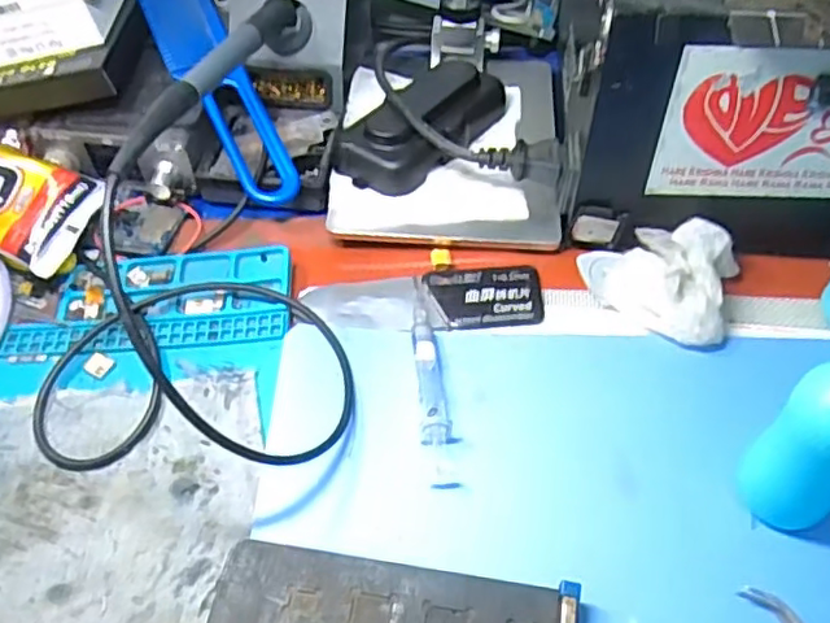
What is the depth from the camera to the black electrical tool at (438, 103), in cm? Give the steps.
Edge pixels: (353, 184), (499, 79)
True size parallel to the image plane: about 9.8 cm
Size in the image = sqrt((499 - 353)^2 + (184 - 79)^2) = 180 px
Focal length: about 740 px
Distance = focal length * true size / size in the image = 740 * 9.8 / 180 = 40.3 cm
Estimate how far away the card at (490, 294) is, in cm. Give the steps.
Edge pixels: (427, 294), (541, 288)
True size parallel to the image plane: about 5.5 cm
Size in the image = sqrt((541 - 427)^2 + (294 - 288)^2) = 114 px
Distance = focal length * true size / size in the image = 740 * 5.5 / 114 = 35.7 cm
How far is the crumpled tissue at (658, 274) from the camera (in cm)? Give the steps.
Edge pixels: (578, 271), (740, 271)
True size parallel to the image plane: about 7.6 cm
Size in the image = 740 - 578 = 162 px
Distance = focal length * true size / size in the image = 740 * 7.6 / 162 = 34.7 cm
